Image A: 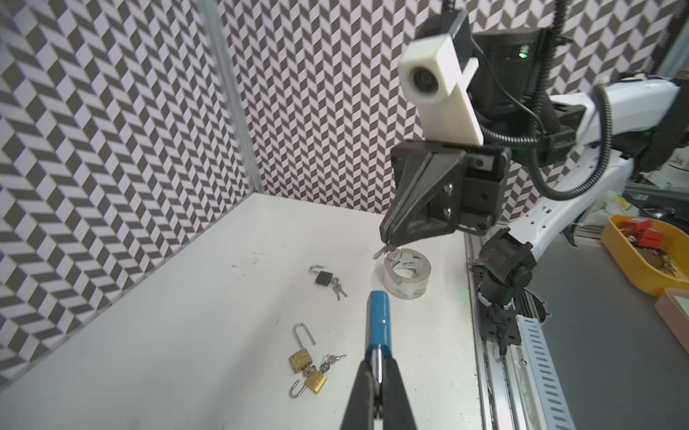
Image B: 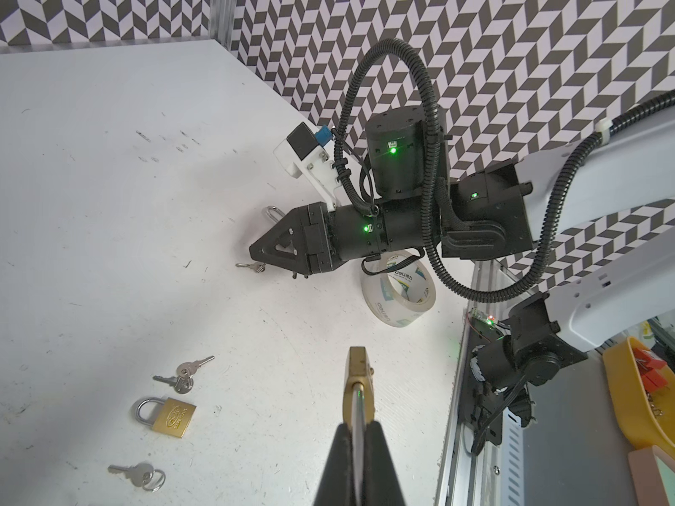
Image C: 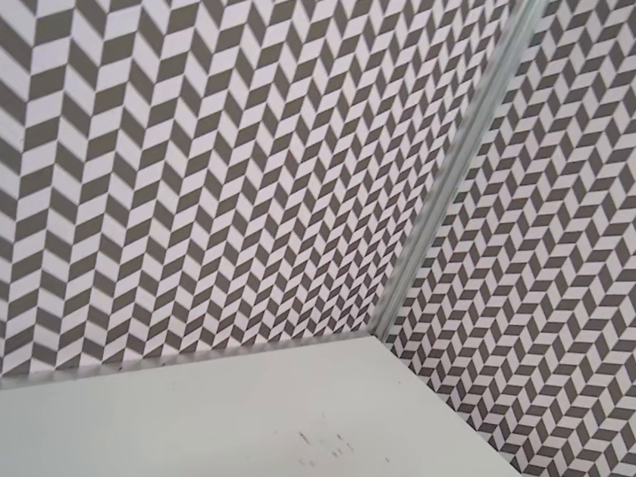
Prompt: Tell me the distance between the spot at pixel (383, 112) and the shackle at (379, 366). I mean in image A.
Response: 685 millimetres

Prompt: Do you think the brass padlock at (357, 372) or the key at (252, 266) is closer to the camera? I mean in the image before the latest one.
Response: the brass padlock

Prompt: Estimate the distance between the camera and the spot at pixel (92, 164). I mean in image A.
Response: 446 millimetres

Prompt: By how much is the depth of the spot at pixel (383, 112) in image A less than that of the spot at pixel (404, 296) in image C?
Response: 285 millimetres

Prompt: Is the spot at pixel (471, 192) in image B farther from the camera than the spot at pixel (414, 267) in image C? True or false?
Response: false

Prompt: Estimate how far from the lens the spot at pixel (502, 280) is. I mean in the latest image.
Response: 822 millimetres

